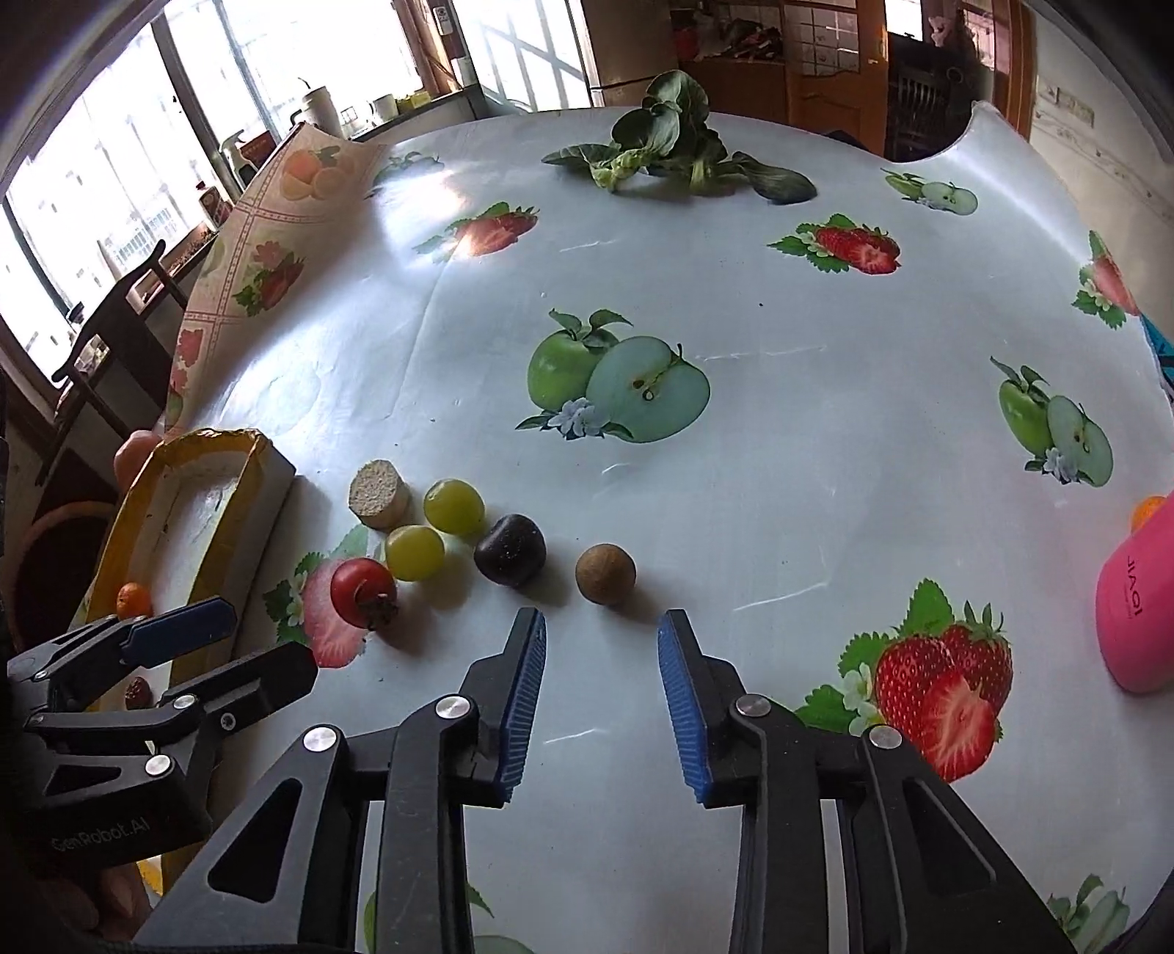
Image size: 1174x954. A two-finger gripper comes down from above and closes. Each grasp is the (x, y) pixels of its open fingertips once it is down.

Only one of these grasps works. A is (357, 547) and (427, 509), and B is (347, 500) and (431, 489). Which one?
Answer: B

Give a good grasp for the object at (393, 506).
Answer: [[355, 545], [415, 455]]

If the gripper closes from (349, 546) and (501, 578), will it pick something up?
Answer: No

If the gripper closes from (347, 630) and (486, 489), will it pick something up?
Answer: Yes

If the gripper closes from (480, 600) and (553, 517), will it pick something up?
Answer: Yes

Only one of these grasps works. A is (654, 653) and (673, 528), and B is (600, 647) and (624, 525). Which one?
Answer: B

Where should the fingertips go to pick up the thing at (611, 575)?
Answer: [[557, 609], [663, 555]]

